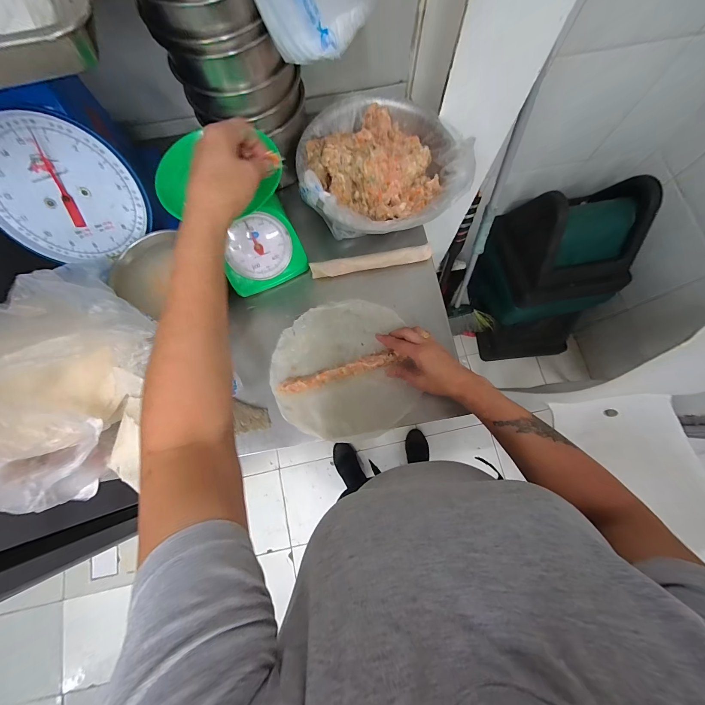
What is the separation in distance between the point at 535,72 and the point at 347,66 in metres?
0.327

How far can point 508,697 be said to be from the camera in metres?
0.145

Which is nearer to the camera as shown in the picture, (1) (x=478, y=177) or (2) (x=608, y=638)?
(2) (x=608, y=638)

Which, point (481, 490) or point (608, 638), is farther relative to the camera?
point (481, 490)

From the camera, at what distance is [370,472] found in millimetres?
1275

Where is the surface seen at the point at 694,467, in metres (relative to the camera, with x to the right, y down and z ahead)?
(0.907, 0.305, 0.797)

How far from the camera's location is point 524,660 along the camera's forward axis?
0.160 metres

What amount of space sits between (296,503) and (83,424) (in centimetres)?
107.0

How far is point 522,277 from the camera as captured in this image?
1038 millimetres

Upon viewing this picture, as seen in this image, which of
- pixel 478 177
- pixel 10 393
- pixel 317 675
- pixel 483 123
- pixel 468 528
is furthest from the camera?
pixel 478 177

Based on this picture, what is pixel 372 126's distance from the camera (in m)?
0.525

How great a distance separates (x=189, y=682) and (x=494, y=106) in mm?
782

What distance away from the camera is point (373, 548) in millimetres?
213

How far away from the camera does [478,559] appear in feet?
0.666

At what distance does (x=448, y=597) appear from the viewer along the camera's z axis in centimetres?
18.8

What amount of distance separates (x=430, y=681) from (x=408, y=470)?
0.722 feet

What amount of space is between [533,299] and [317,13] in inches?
38.10

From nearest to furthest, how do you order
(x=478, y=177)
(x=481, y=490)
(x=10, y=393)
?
1. (x=481, y=490)
2. (x=10, y=393)
3. (x=478, y=177)

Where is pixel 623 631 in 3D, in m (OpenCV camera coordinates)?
(0.147, 0.152, 0.164)

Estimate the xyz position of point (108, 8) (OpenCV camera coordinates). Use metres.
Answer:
(-0.390, -0.550, 0.482)

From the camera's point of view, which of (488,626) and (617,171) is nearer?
(488,626)

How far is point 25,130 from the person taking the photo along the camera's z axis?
1.272 ft

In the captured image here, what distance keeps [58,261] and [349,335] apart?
0.477 m
